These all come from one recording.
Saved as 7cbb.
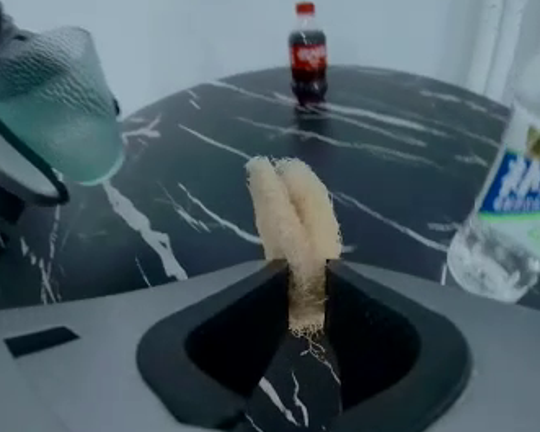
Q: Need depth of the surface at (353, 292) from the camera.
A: Estimated at 0.090 metres.
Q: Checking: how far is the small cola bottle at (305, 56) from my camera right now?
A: 0.303 metres.
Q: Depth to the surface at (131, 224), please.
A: I'd say 0.252 metres.
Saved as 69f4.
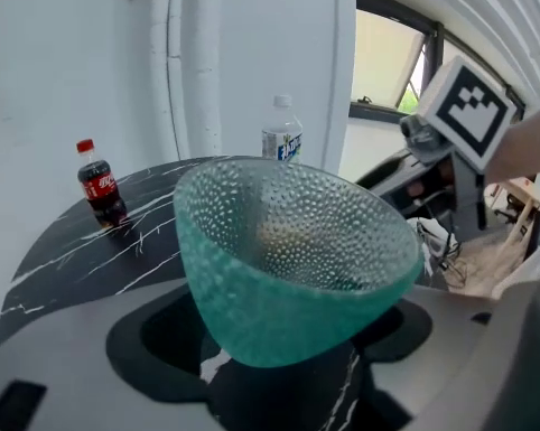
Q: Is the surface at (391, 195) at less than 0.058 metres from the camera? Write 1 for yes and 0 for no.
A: 0
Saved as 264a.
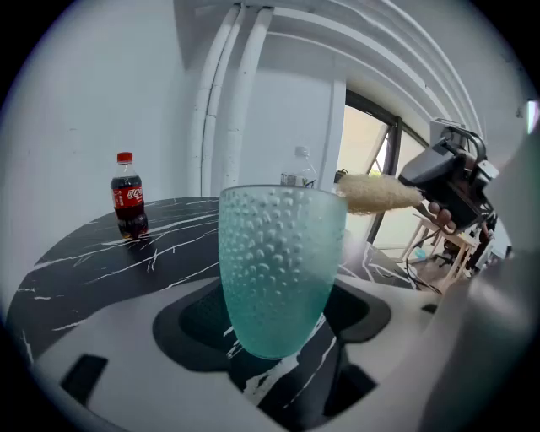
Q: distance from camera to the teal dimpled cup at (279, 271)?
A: The camera is 0.050 metres from the teal dimpled cup at (279, 271).
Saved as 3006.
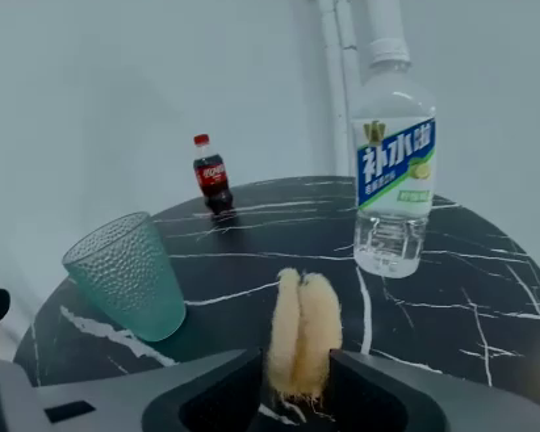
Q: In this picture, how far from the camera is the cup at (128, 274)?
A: Around 0.116 metres.
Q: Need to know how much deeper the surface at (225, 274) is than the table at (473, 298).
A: 0.111 metres farther.
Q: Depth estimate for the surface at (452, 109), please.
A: Close to 0.370 metres.
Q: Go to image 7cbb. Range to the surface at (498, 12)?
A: Maybe 0.257 metres.
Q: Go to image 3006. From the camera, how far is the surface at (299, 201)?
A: 0.401 metres or so.
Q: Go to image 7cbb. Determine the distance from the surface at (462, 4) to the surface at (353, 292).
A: Roughly 0.969 metres.
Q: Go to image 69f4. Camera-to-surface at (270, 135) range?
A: 0.265 metres from the camera.
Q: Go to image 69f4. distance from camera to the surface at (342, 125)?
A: 0.759 metres from the camera.
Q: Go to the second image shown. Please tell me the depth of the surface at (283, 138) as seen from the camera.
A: 0.258 metres, roughly.
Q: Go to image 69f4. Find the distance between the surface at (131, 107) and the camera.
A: About 0.540 metres from the camera.
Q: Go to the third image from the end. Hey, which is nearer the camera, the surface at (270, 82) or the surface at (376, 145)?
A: The surface at (270, 82) is closer.
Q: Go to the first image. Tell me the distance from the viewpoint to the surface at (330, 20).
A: It's 0.544 metres away.
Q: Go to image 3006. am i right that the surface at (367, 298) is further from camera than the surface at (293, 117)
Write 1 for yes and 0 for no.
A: 0
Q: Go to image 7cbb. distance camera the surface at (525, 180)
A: 0.082 metres or so.
